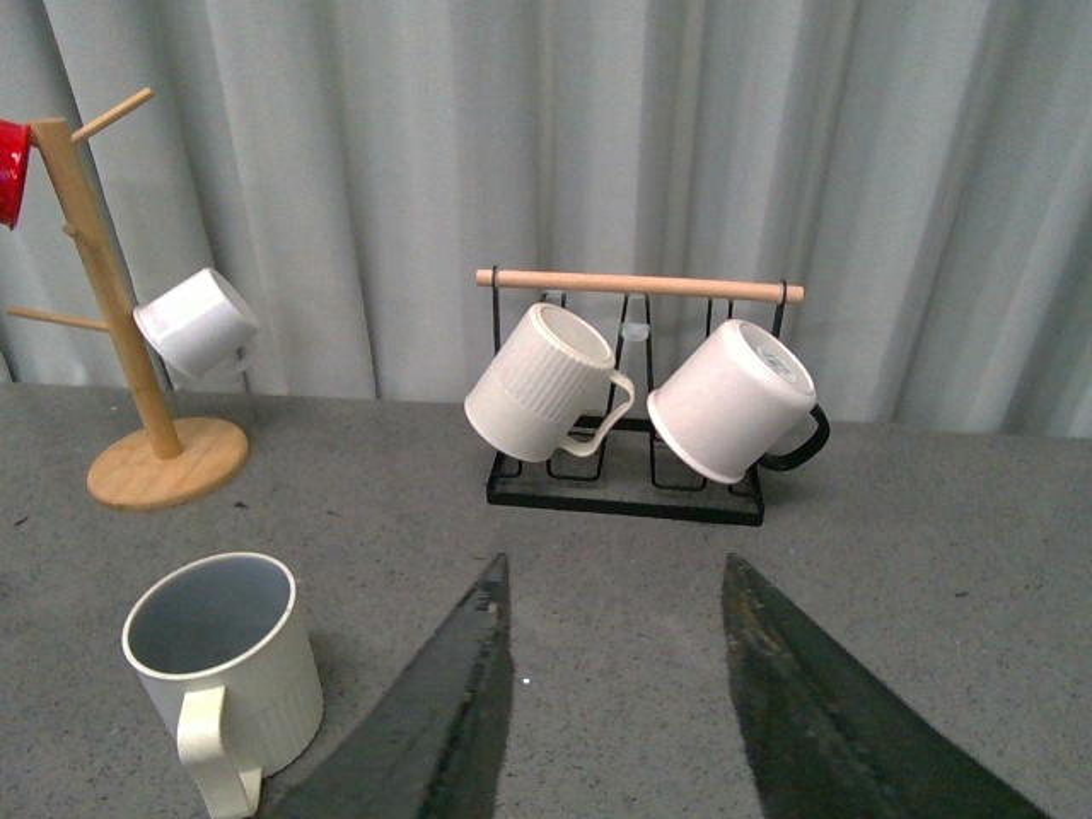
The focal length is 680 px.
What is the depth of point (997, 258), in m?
0.61
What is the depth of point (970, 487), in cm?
58.7
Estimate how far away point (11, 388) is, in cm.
73.5
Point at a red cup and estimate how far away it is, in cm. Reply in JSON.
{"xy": [12, 135], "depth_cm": 43.0}
